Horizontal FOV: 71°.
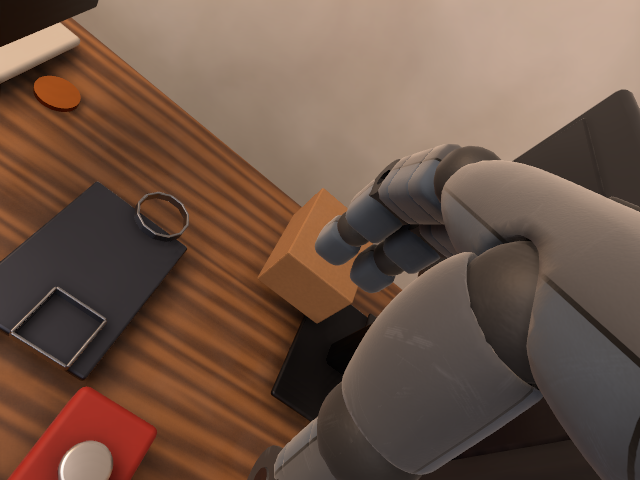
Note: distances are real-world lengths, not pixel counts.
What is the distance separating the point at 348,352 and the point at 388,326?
0.594 meters

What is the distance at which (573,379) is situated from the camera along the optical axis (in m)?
0.054

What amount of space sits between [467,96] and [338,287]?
1.635 ft

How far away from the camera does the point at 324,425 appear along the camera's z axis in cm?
8.9

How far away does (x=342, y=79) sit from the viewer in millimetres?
936

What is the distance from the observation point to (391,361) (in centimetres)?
7.6

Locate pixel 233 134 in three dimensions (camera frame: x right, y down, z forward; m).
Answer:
(-0.214, -0.261, 1.115)

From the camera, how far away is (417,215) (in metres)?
0.138

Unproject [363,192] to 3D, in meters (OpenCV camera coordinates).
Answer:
(0.016, -0.017, 0.164)

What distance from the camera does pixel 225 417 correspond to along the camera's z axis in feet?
1.930

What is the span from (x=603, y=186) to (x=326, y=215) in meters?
0.368

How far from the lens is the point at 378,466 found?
0.264 ft

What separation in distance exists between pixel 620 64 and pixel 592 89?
0.054 m

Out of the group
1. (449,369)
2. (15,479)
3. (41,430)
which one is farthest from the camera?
(41,430)

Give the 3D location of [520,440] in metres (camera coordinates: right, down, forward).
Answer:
(0.149, 0.149, 0.336)

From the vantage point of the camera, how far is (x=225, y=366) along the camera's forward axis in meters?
0.622

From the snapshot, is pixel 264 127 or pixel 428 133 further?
pixel 264 127

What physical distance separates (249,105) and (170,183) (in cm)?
40.8

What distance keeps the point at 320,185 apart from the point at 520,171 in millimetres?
1052

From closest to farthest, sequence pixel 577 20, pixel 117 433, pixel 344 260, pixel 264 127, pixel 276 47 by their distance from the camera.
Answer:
pixel 344 260
pixel 117 433
pixel 577 20
pixel 276 47
pixel 264 127

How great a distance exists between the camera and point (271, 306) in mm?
715

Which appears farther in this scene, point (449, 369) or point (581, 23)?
point (581, 23)

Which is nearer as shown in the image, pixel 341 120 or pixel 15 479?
pixel 15 479
